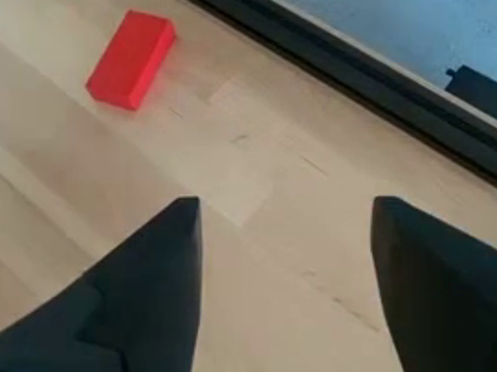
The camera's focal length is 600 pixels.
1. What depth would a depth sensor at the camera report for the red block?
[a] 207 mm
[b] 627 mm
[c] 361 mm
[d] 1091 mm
c
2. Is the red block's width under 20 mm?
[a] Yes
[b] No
b
